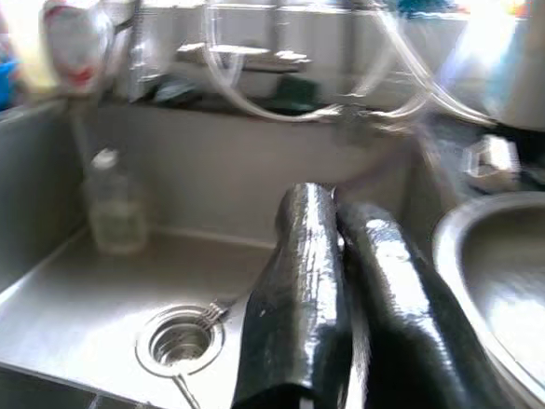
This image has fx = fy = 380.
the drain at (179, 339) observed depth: 49.0cm
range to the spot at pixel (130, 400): 14.9cm
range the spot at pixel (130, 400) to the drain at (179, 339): 36.1cm
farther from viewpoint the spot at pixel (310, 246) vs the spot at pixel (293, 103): the spot at pixel (293, 103)
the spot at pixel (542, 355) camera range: 15.5cm
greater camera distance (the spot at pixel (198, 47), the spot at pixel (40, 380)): the spot at pixel (198, 47)
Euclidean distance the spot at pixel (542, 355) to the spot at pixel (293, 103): 41.4cm
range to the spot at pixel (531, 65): 34.8cm
